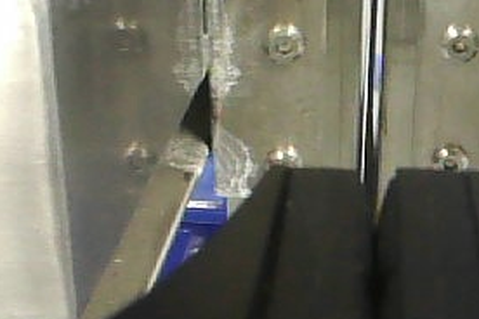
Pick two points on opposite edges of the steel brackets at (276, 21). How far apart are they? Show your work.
True size ≈ 3.7 cm
Edges: (210, 25), (324, 19)
Size in pixels = √((324 - 210)² + (25 - 19)²) = 114 px
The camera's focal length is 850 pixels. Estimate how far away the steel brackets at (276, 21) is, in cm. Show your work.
Distance from the camera = focal length · true size / size in pixels = 850 · 3.7 / 114 = 27.6 cm
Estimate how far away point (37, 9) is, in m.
0.135
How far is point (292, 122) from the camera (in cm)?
28.9
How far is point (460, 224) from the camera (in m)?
0.093
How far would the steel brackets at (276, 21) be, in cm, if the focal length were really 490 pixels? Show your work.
Distance from the camera = focal length · true size / size in pixels = 490 · 3.7 / 114 = 15.9 cm
